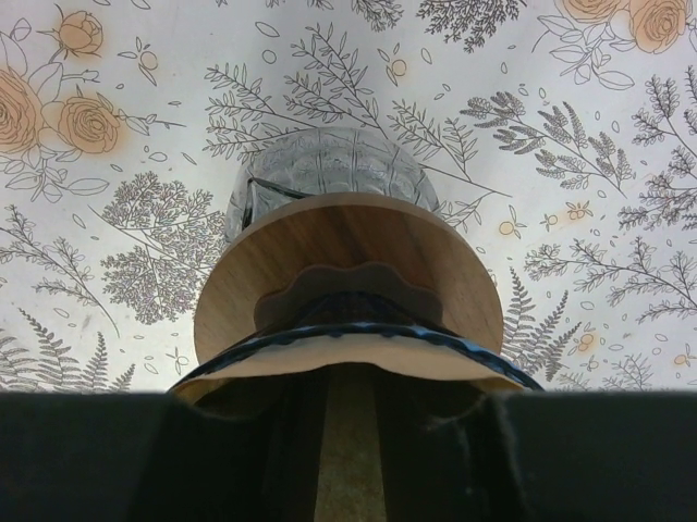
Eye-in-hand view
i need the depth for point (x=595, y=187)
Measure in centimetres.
approx. 24.1 centimeters
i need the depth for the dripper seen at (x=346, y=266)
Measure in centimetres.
approx. 12.1 centimeters
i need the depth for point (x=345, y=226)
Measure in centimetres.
approx. 11.8 centimeters
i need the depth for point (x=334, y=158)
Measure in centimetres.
approx. 20.3 centimeters
